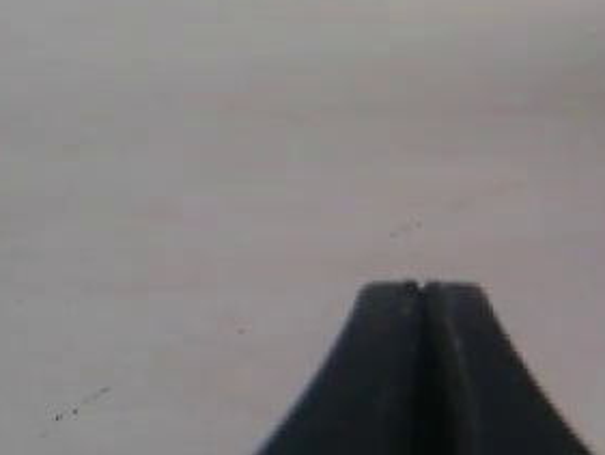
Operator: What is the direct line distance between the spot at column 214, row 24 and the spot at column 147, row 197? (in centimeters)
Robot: 12 cm.
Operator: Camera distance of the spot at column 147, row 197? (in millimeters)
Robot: 407 mm.
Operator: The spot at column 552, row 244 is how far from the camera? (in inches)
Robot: 15 in.
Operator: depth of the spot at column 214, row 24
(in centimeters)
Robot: 49 cm.
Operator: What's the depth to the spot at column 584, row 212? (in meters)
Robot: 0.38 m.
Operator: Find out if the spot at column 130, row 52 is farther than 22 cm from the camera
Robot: Yep.
